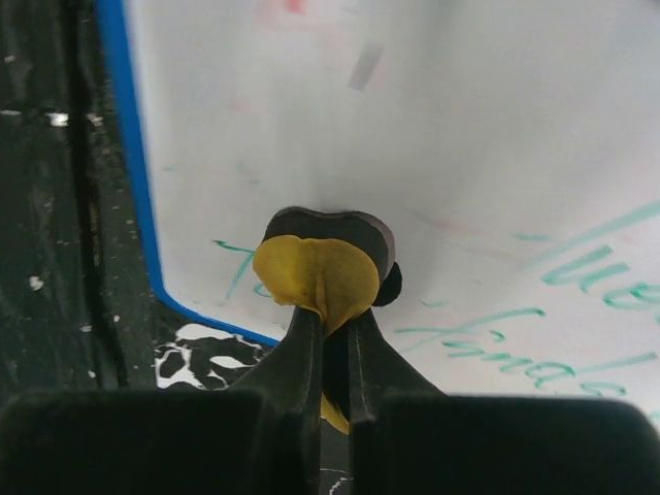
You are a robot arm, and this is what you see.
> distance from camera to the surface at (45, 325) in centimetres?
around 21.7cm
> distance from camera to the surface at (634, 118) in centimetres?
around 16.4cm
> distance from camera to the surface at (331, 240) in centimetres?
around 11.5cm
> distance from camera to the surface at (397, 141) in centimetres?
around 17.4cm
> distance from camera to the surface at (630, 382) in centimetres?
around 20.5cm
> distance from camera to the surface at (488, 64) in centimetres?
around 16.0cm
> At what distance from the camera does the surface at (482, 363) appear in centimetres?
around 20.8cm
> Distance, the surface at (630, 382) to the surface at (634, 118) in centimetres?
around 12.3cm
